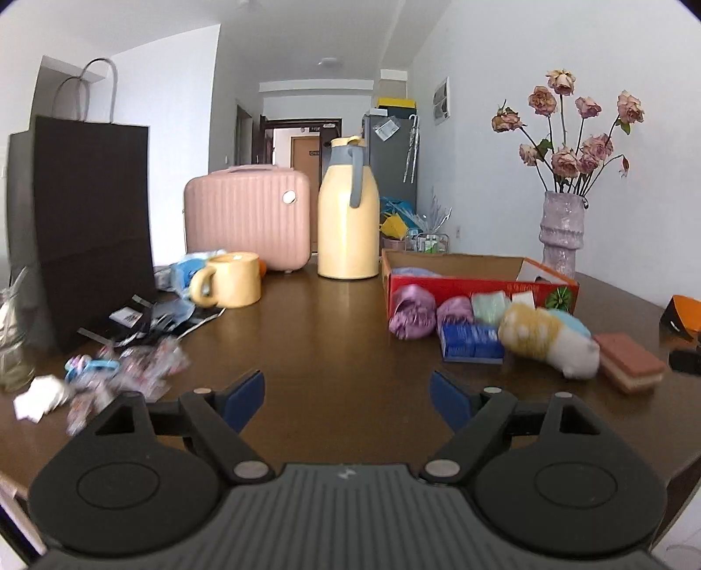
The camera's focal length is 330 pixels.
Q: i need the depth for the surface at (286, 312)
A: Approx. 0.51 metres.
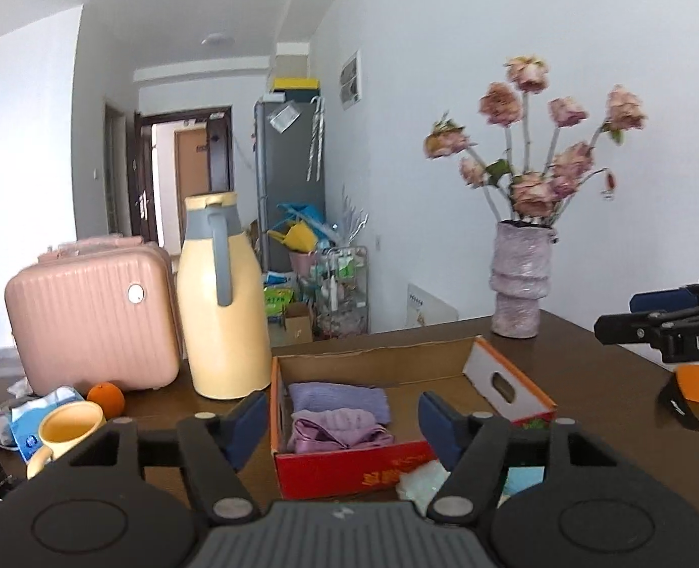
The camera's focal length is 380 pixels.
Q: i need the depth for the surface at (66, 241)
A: Approx. 2.16 metres.
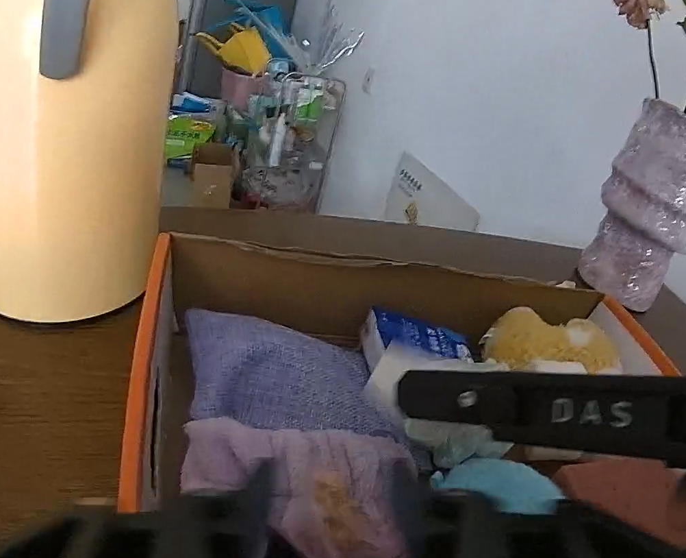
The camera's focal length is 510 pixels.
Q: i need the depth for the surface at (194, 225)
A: Approx. 0.44 metres.
